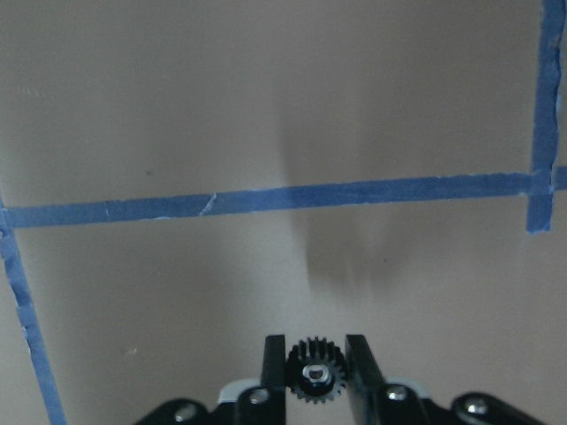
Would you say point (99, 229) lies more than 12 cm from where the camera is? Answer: yep
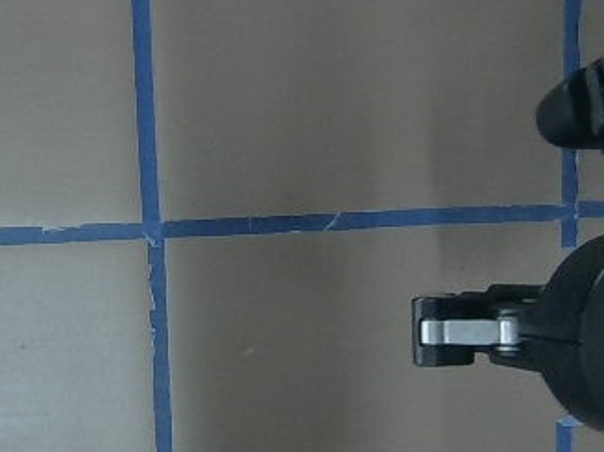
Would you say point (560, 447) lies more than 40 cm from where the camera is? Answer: yep
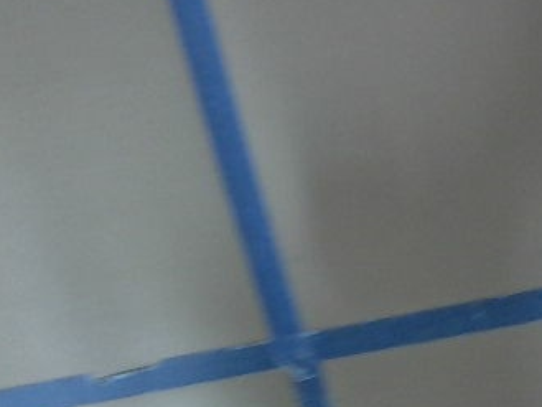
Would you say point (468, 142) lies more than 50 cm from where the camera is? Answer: nope
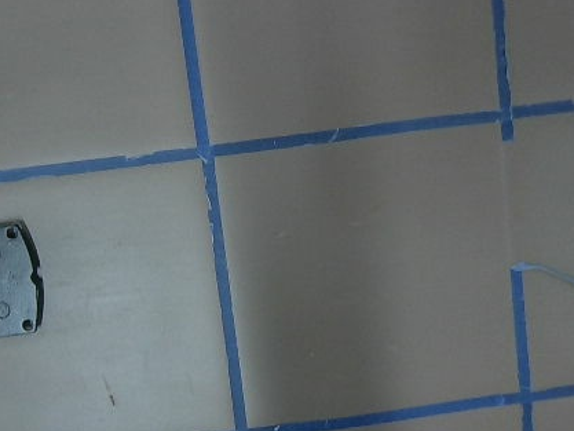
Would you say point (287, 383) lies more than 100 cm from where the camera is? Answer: nope
